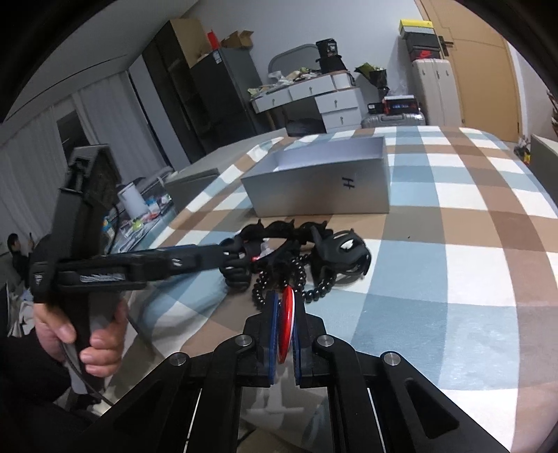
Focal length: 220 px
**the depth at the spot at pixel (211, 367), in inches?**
Maybe 2.4 inches.

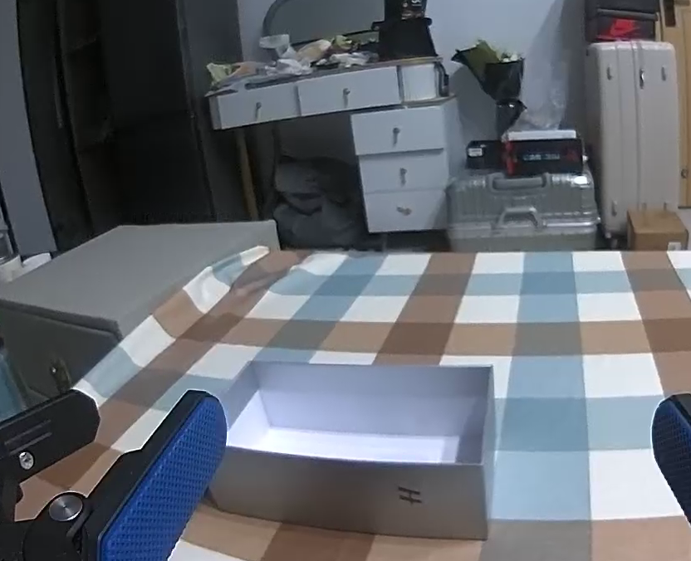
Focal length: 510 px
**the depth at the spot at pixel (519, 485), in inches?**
Maybe 11.8 inches.

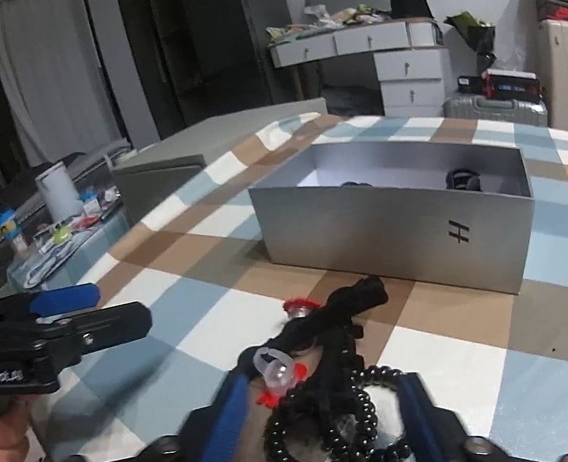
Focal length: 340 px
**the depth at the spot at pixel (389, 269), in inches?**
Maybe 8.2 inches.

